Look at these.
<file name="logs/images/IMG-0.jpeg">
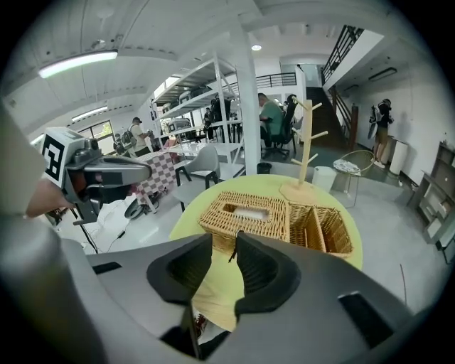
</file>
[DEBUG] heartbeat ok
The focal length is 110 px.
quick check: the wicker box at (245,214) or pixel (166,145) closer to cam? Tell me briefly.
The wicker box at (245,214) is closer to the camera.
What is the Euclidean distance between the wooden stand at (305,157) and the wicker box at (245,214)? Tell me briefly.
Estimated: 30.4 cm.
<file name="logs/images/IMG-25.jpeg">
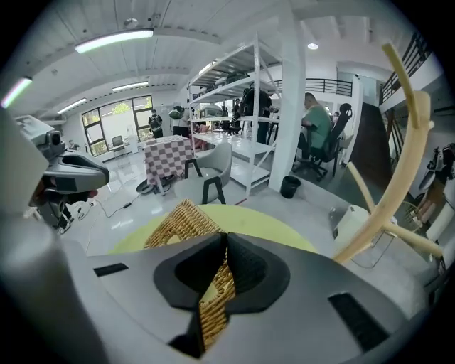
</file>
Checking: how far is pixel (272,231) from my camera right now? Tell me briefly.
I'd say 28.6 cm.
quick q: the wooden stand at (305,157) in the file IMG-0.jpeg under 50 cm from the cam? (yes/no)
Yes
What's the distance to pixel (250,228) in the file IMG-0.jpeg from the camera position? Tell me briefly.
Close to 18.6 cm.
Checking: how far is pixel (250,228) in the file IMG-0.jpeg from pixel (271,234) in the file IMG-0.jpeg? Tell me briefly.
The distance is about 3.8 cm.
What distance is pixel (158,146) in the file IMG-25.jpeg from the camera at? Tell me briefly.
About 121.1 cm.
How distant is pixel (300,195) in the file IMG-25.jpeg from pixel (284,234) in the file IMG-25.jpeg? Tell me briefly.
Estimated: 151.7 cm.
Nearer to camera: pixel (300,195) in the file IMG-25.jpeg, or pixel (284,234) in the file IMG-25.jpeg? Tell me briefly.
Pixel (284,234) in the file IMG-25.jpeg is closer.
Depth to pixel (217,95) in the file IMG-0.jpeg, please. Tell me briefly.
Pixel (217,95) in the file IMG-0.jpeg sits about 113.6 cm away.
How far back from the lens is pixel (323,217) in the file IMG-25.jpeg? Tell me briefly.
Estimated at 111.0 cm.
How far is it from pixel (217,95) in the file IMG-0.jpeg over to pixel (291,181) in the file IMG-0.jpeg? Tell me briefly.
Just about 132.3 cm.
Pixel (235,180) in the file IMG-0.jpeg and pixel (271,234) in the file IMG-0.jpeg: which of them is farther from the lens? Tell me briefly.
Pixel (235,180) in the file IMG-0.jpeg is the farther one.
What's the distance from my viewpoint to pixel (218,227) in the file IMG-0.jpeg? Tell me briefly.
It's about 19.7 cm away.
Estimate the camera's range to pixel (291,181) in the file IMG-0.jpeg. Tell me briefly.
That's 46.5 cm.
